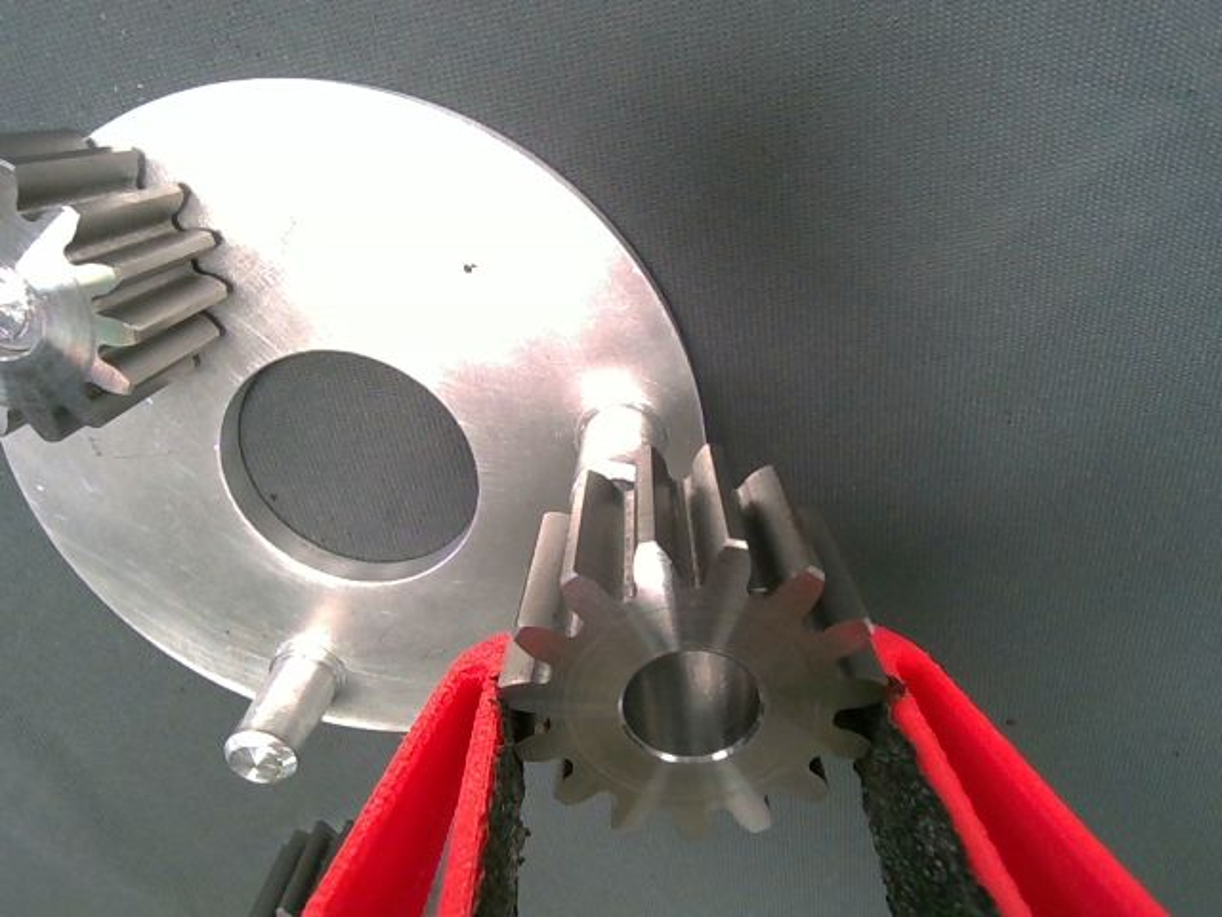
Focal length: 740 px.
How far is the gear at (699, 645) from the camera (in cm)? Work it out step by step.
True span ≈ 3.9 cm
Edges: (524, 601), (883, 693)
Span in pixels = √((883 − 524)² + (693 − 601)²) = 371 px
Depth = focal length × true span ÷ span in pixels = 740 × 3.9 ÷ 371 = 7.8 cm
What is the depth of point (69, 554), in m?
0.150
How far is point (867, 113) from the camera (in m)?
0.113
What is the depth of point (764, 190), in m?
0.118
